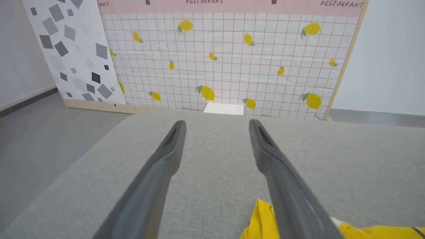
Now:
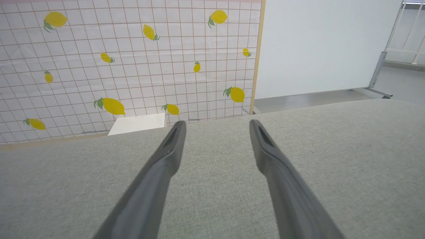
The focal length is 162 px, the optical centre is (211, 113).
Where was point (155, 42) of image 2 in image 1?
[251, 48]
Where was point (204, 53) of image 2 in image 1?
[290, 59]
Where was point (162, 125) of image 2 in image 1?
[242, 114]
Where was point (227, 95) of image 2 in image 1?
[303, 99]
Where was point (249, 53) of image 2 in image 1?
[336, 64]
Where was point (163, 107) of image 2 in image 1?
[243, 100]
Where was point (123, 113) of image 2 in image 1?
[212, 99]
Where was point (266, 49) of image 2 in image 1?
[355, 60]
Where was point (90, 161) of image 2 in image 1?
[224, 124]
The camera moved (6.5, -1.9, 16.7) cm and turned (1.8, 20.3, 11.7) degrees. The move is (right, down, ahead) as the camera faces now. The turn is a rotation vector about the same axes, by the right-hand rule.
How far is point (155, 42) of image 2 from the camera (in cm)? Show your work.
In image 1: (251, 48)
Lens distortion: small
With the camera's turn undone = (251, 48) rotated by (-1.8, -20.3, -11.7) degrees = (180, 54)
Shift in x = 180 - 155 = 25 px
Pixels from centre = 180 - 211 = -31 px
Depth = (focal length × move right - pixels from centre × move ahead) / shift = (162 × 6.5 - (-31) × 16.7) / 25 = (1053 - (-517.7)) / 25 = 1570.7 / 25 = 62.8 cm
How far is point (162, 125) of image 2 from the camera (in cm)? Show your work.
In image 1: (242, 114)
Lens distortion: small
With the camera's turn undone = (242, 114) rotated by (-1.8, -20.3, -11.7) degrees = (184, 119)
Shift in x = 184 - 162 = 22 px
Pixels from centre = 184 - 211 = -27 px
Depth = (focal length × move right - pixels from centre × move ahead) / shift = (162 × 6.5 - (-27) × 16.7) / 22 = (1053 - (-450.9)) / 22 = 1503.9 / 22 = 68.4 cm
